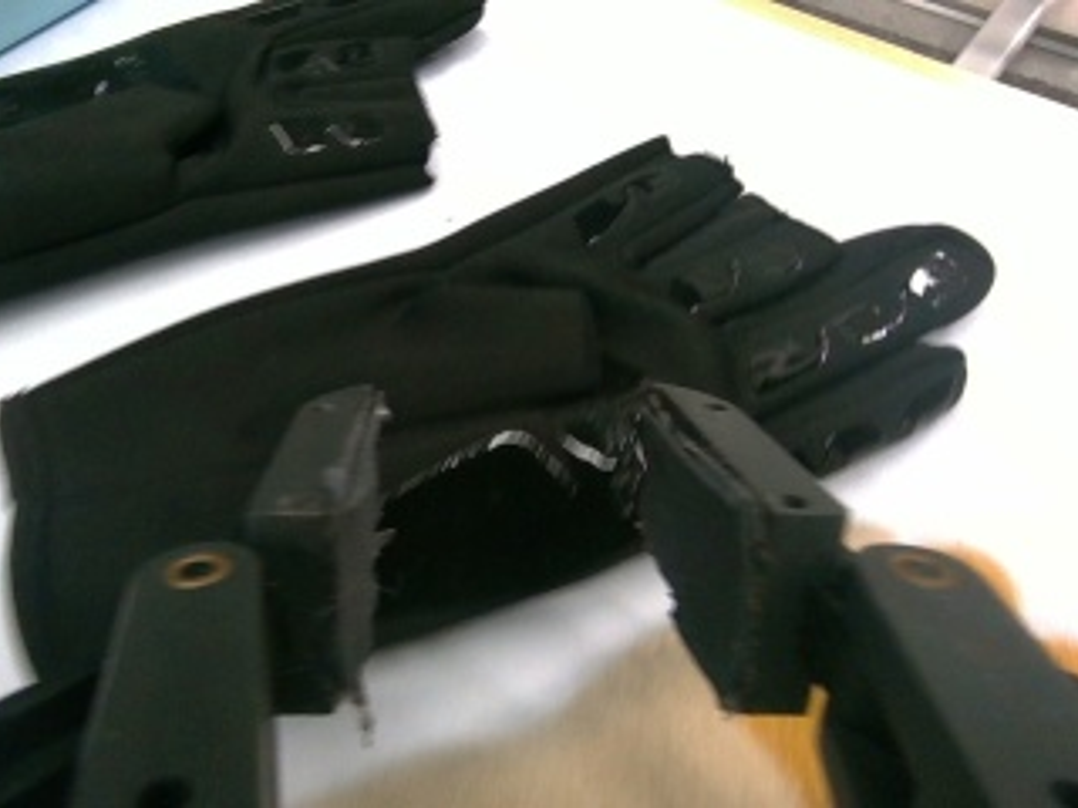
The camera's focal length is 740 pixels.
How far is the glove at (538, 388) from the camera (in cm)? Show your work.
True size ~ 21.7 cm
Edge pixels: (15, 591), (952, 229)
Size in pixels = sqrt((952 - 15)**2 + (591 - 229)**2) = 1004 px
Depth = focal length * true size / size in pixels = 740 * 21.7 / 1004 = 16.0 cm
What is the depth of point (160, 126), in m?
0.189
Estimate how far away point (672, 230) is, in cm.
17.7
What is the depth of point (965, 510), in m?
0.154
